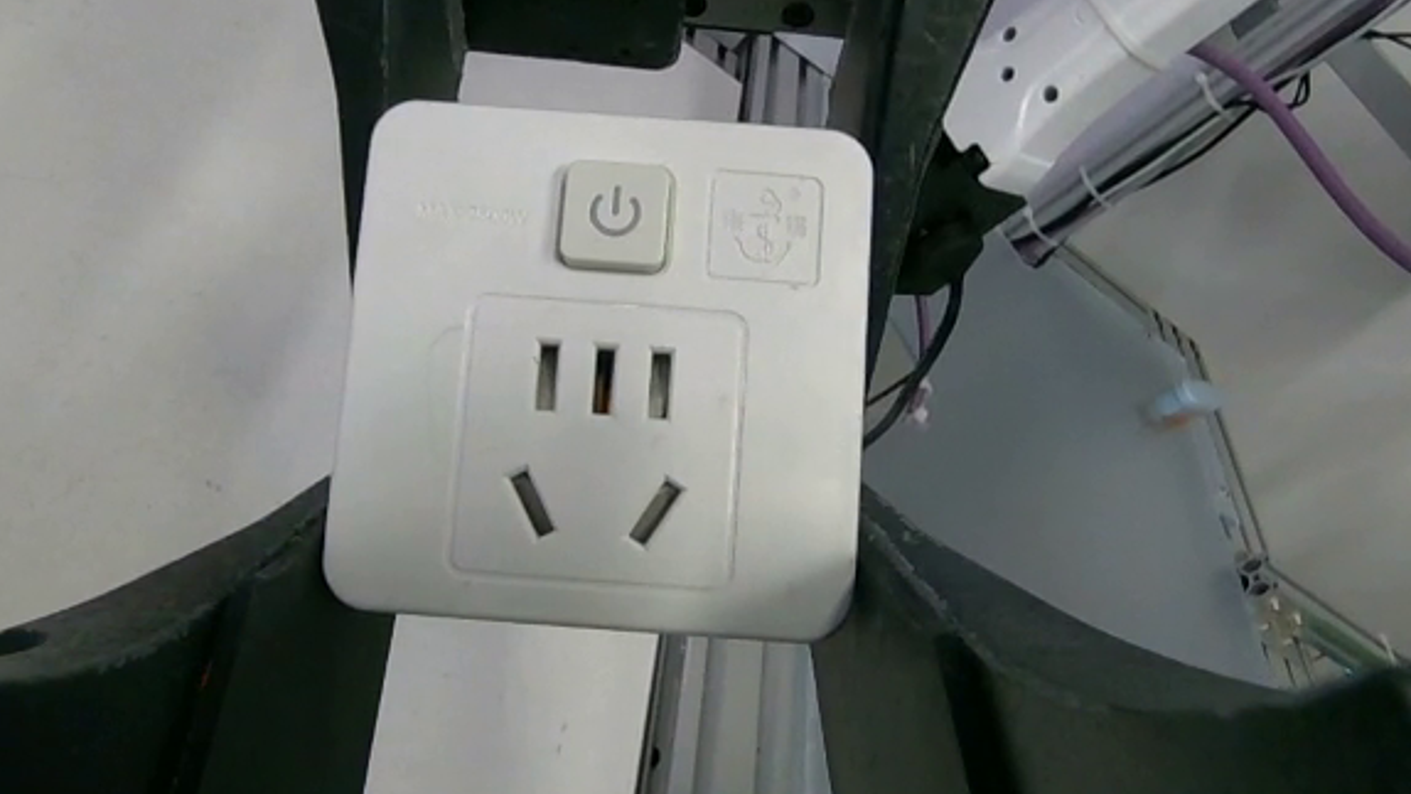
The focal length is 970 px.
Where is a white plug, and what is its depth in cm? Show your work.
Position in the image: (603, 428)
Opposite edges: (351, 354), (861, 389)
Apparent span = sqrt((861 - 351)^2 + (389 - 354)^2) = 511 px
True span: about 5.7 cm
Depth = focal length * true span / apparent span = 970 * 5.7 / 511 = 10.8 cm
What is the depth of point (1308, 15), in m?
0.618
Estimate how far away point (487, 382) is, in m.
0.106
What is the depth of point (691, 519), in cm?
10.4
